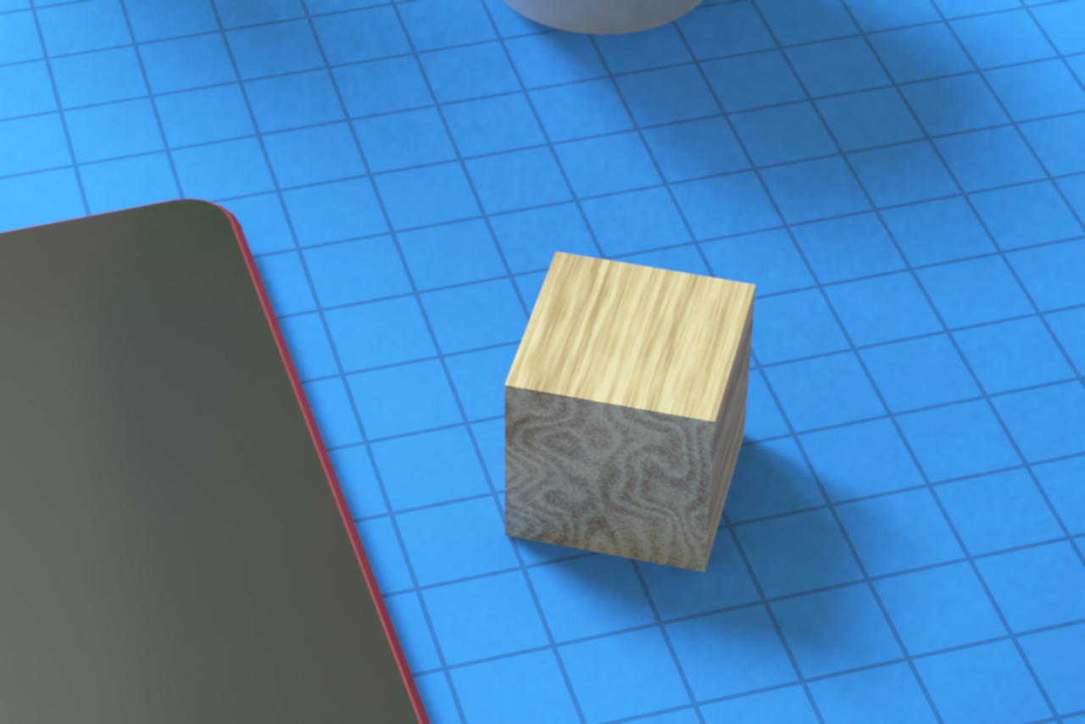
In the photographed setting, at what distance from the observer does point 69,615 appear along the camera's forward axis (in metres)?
0.461

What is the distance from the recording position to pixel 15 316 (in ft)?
1.689

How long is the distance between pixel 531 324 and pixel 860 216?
0.102 meters

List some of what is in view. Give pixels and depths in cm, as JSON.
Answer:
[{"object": "cube", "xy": [627, 409], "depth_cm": 46.0}]

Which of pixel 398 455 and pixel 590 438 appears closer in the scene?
pixel 590 438

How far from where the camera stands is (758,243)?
0.545 metres

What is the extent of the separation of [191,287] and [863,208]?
0.431ft

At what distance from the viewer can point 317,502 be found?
0.480 metres

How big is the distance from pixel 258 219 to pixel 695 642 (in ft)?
0.443

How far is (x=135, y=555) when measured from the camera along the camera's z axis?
47.1 centimetres

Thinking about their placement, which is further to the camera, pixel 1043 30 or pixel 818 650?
pixel 1043 30

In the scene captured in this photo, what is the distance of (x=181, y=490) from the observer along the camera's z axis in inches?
18.99

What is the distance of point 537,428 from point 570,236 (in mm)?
86

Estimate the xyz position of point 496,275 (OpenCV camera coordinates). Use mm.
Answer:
(-9, -16, 537)

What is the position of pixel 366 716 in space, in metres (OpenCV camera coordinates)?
(-0.027, 0.055, 0.446)

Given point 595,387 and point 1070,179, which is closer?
point 595,387

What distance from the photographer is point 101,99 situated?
577 millimetres

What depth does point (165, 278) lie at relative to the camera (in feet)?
1.716
